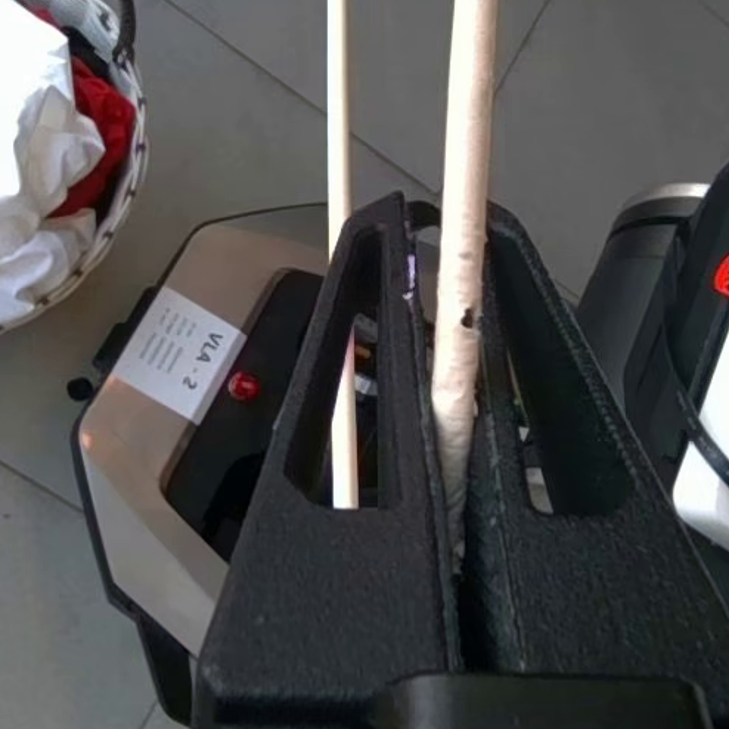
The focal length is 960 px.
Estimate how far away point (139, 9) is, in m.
1.249
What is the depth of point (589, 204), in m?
1.463
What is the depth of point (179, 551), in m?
0.901
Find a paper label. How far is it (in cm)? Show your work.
Location: (182, 350)
Edges: (154, 398), (206, 309)
Size in the image = sqrt((206 - 154)^2 + (398 - 309)^2) = 103 px
Real size: about 10.0 cm
Depth = focal length * real size / size in the image = 960 * 10.0 / 103 = 93.2 cm
